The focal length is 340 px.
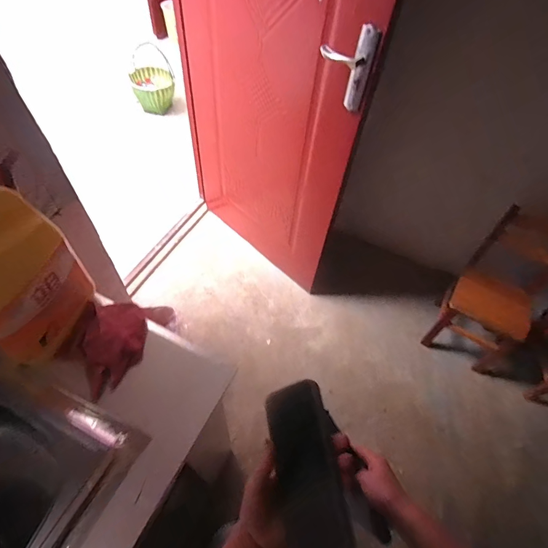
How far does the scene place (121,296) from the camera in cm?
111.9

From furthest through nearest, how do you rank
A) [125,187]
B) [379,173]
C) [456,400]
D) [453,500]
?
[125,187] → [379,173] → [456,400] → [453,500]

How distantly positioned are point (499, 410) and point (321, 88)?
1269 millimetres

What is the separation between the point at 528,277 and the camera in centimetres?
138.9

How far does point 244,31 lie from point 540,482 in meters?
1.68

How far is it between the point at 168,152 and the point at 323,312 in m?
1.58

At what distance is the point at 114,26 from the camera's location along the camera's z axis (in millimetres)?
2292

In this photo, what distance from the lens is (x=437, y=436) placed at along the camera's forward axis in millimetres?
1228

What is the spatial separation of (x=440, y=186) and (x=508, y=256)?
0.39 m

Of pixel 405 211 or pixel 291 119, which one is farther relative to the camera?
pixel 405 211

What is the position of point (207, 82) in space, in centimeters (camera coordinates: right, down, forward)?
(-24.4, -69.4, 129.2)

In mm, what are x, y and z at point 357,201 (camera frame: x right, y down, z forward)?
(406, -352, 1717)

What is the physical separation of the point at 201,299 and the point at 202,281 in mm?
100

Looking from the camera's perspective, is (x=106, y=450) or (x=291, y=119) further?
(x=291, y=119)

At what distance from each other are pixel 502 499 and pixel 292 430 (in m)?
1.16

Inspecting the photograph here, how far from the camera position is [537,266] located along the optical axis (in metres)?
1.30

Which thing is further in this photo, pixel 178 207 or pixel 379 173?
pixel 178 207

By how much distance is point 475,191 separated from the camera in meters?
1.36

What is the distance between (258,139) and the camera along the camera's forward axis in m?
1.31

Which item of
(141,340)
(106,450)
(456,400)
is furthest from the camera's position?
(456,400)

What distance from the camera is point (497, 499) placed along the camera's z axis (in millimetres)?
1089

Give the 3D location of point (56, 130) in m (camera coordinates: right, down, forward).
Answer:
(-1.309, -0.858, 2.097)

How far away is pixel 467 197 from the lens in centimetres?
139.9
